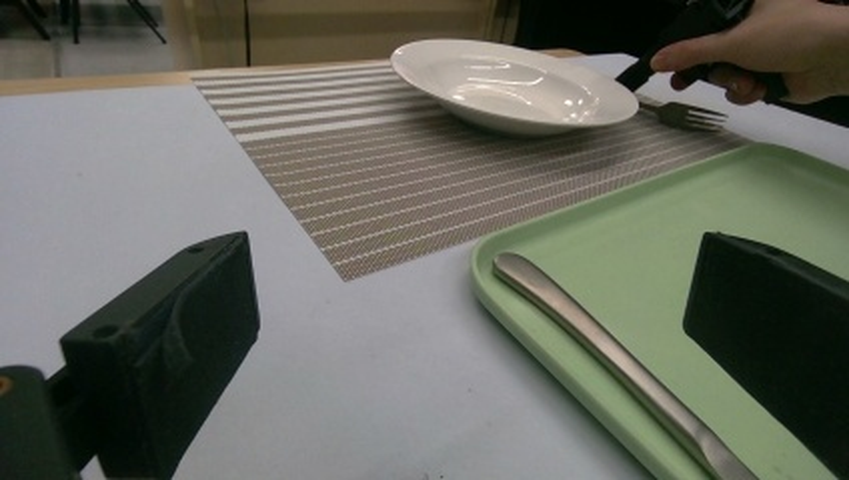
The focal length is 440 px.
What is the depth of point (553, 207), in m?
0.276
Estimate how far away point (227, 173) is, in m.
0.258
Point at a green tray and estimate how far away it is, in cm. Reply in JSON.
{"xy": [799, 201], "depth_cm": 32.8}
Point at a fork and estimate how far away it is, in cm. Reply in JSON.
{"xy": [691, 115], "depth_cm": 44.4}
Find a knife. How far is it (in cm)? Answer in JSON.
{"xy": [619, 369], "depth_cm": 16.7}
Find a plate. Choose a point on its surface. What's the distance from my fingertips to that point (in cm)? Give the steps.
Where the fingertips would meet: at (463, 247), depth ≈ 11.2 cm
Plate: at (515, 85), depth ≈ 43.8 cm
Forward = object depth − fingertip depth = 43.8 − 11.2 = 32.6 cm
Right of the fingertips ≈ 8.2 cm
Down from the fingertips ≈ -15.9 cm
Distance = √(forward² + right² + down²) = √(32.6² + 8.2² + (-15.9)²) = 37.2 cm
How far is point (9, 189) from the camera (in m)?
0.220
